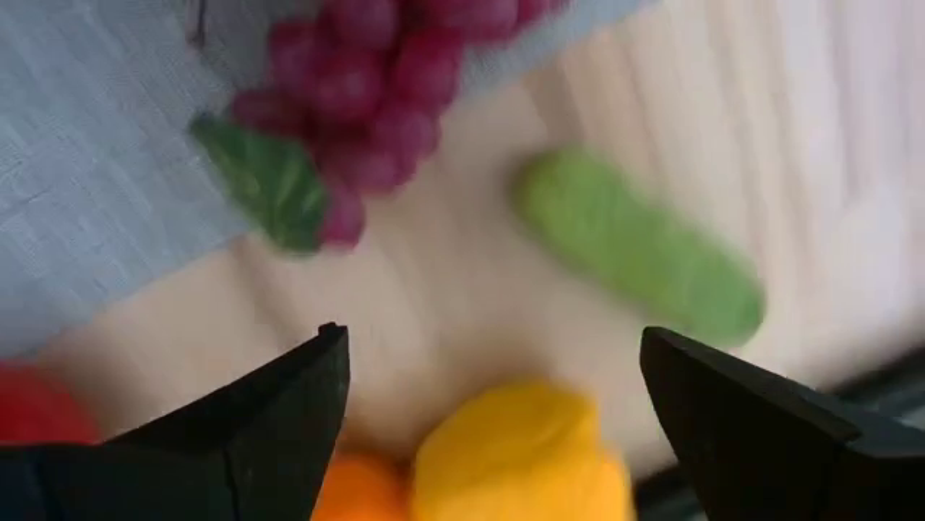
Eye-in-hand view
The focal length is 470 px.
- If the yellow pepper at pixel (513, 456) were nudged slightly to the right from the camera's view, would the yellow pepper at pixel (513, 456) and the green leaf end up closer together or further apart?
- Further apart
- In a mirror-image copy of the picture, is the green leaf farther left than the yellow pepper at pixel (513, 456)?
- No
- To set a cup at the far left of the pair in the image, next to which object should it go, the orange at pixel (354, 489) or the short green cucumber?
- The orange
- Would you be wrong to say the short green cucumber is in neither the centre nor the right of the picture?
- Yes
